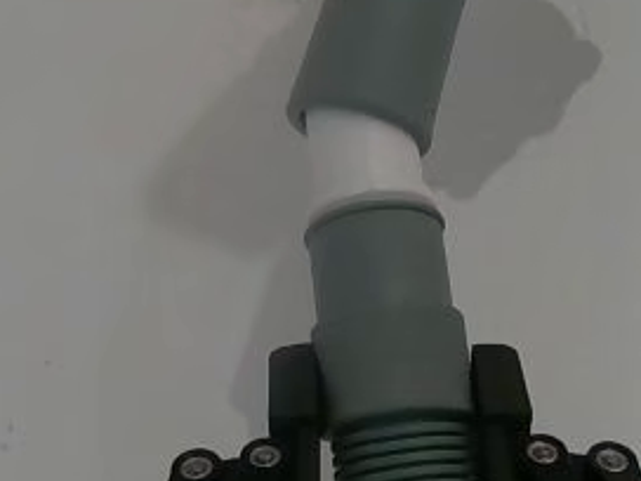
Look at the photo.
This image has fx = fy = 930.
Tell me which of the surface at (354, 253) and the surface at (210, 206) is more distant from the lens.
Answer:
the surface at (210, 206)
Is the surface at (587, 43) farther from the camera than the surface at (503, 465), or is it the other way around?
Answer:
the surface at (587, 43)
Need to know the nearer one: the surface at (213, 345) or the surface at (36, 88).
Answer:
the surface at (213, 345)
